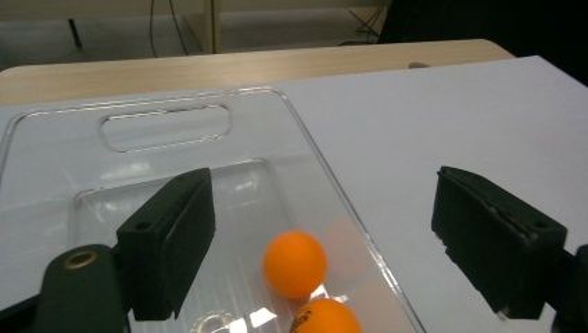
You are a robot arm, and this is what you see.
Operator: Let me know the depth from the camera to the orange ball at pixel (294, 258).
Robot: Depth: 172 millimeters.
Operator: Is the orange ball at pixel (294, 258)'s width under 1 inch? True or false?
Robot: False
